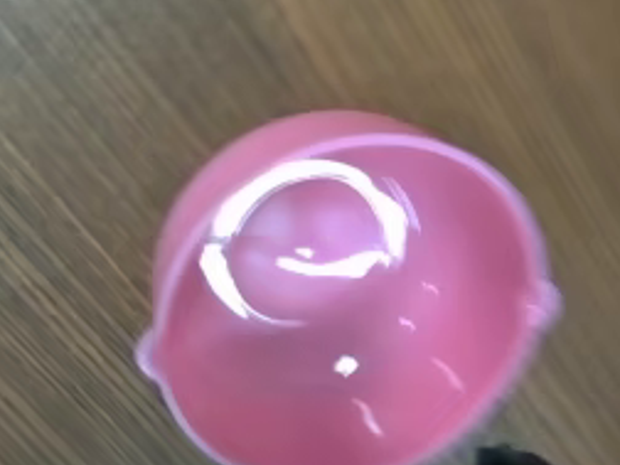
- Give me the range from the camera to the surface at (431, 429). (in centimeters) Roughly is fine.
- That's 17 centimeters.
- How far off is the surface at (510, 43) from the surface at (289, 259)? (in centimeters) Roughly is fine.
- Roughly 7 centimeters in a straight line.
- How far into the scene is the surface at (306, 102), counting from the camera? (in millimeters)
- Maybe 178 millimeters.
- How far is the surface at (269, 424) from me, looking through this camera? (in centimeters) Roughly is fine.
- It's 16 centimeters away.
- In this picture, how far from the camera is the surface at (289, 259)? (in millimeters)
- The surface at (289, 259) sits about 172 millimeters away.
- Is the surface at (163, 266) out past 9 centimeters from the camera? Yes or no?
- Yes
